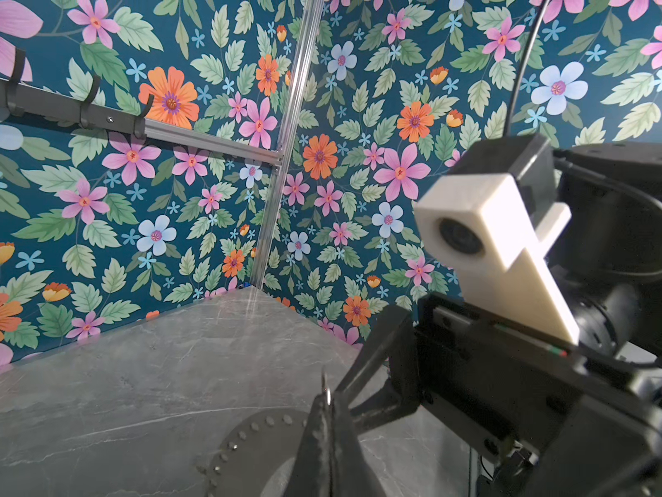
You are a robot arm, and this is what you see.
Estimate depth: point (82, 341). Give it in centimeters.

Approximately 53.9cm

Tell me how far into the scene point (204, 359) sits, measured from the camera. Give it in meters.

Approximately 0.581m

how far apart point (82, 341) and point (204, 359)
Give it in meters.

Approximately 0.226m

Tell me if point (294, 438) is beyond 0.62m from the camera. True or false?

False

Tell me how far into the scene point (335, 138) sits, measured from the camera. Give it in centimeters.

Approximately 80.6cm

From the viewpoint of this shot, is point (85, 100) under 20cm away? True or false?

False

